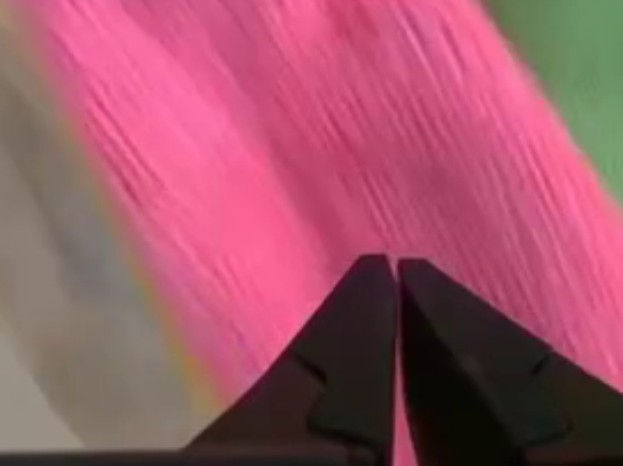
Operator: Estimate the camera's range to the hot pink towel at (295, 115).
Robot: It's 17.3 centimetres away.
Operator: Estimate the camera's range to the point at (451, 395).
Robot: It's 7.9 centimetres away.
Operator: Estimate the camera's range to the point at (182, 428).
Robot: It's 21.0 centimetres away.
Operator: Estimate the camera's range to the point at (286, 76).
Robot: It's 17.1 centimetres away.
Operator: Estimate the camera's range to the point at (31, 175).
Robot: It's 20.5 centimetres away.
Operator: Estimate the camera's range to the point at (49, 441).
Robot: It's 21.1 centimetres away.
